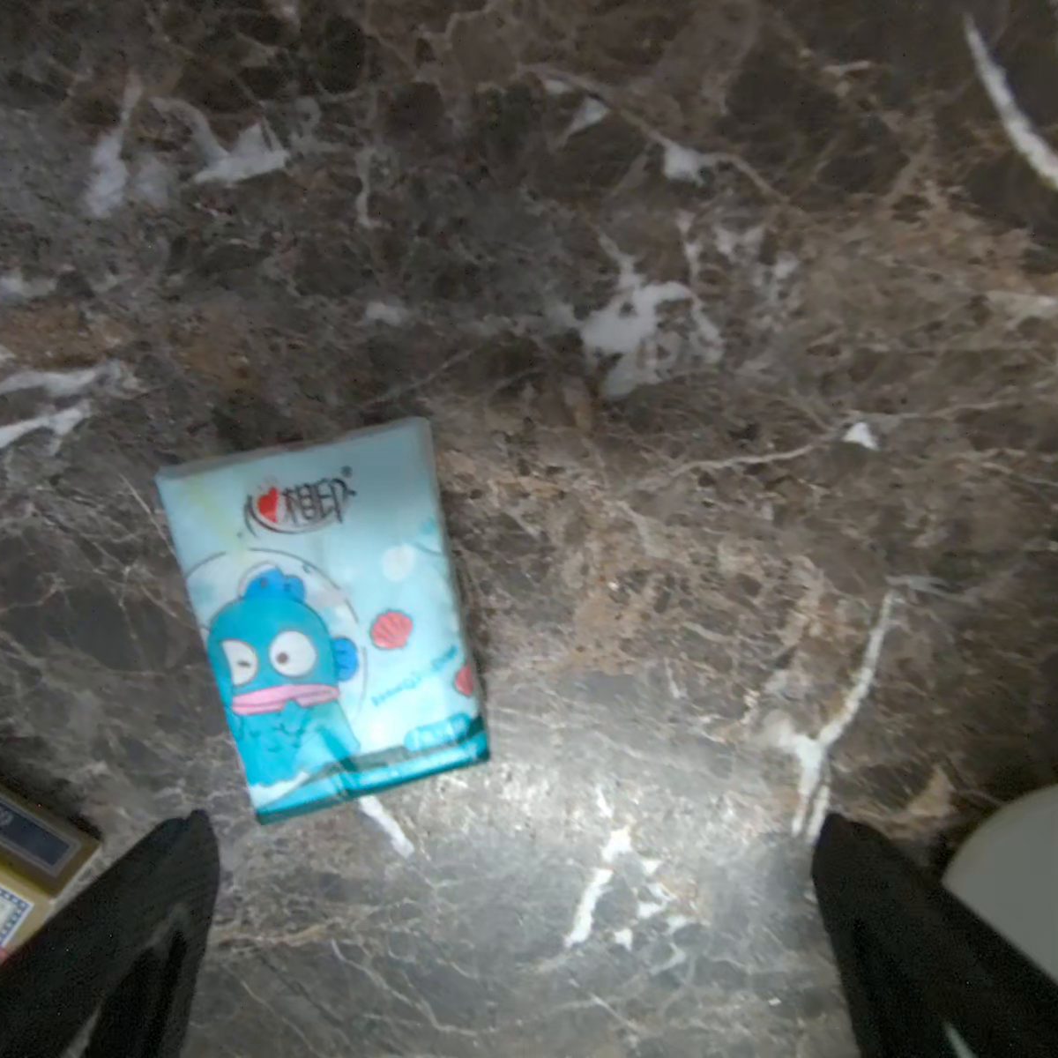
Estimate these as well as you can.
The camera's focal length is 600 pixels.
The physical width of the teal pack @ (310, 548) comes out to 5.1 centimeters.
